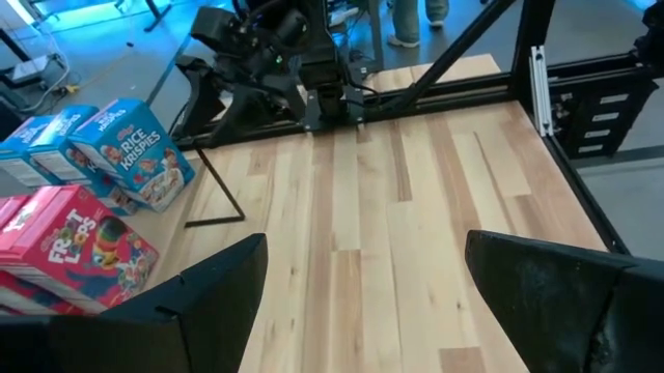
The gripper must shift which way to line up with the blue box near <19, 165>, left or right?
Left.
The gripper must shift which way to line up with the red box near <26, 298>, left or right?
Left.
Does the TCP fall short of the blue box near <19, 165> after 20 inches along its heading?
No.
How much more forward travel do the fingers need to be level with the red box near <26, 298>?
5.5 inches.
Up or down relative to the camera picture to get the arm pointing at the red box near <26, 298>?
Down.
